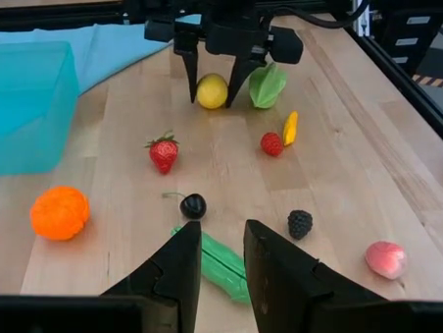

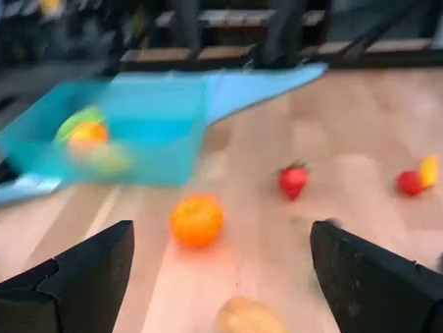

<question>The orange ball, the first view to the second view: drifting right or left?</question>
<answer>right</answer>
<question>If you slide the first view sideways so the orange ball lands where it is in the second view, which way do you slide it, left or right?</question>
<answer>right</answer>
